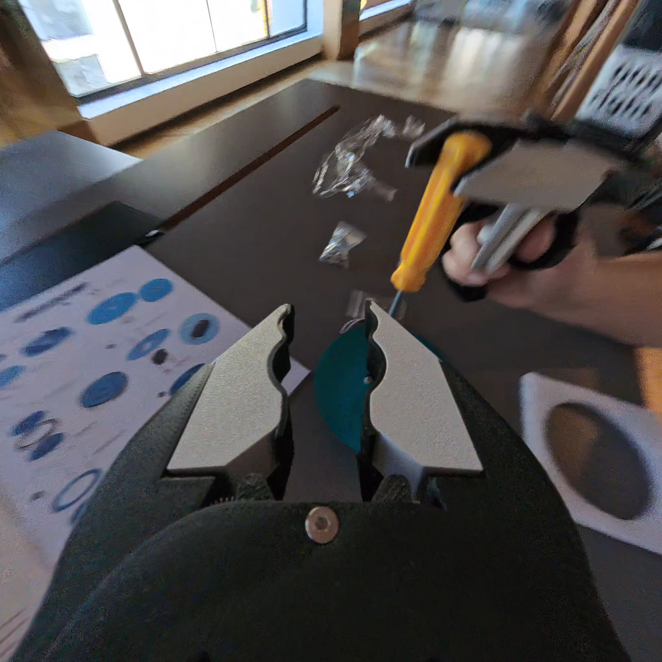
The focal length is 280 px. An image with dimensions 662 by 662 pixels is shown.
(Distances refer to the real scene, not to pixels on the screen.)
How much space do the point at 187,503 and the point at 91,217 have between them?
483 millimetres

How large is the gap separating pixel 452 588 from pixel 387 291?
1.022ft

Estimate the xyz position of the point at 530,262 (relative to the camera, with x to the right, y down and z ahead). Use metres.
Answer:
(0.104, -0.036, 0.144)

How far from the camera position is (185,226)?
0.383 meters

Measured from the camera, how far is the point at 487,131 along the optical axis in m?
0.121

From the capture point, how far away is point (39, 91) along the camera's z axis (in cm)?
192.0

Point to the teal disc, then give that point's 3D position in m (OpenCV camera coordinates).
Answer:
[340,387], at (0.008, 0.046, 0.230)

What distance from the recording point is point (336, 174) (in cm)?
46.6

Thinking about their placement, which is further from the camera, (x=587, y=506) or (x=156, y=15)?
(x=156, y=15)

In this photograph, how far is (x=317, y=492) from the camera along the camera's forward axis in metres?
0.213

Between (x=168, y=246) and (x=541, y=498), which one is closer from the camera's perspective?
(x=541, y=498)

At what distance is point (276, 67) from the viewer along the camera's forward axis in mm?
4348

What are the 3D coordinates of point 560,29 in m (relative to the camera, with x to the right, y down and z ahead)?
(4.077, -5.355, 4.927)

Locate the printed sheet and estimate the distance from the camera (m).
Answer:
(89, 358), 0.262 m

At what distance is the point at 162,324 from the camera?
0.289 m

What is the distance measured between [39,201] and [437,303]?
4.932 ft

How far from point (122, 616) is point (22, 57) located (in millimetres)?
3193

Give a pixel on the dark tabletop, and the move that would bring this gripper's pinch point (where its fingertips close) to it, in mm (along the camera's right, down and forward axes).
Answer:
(251, 200), offset (-122, -186, 275)

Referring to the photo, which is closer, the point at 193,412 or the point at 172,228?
the point at 193,412

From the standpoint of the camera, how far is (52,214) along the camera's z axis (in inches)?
14.98
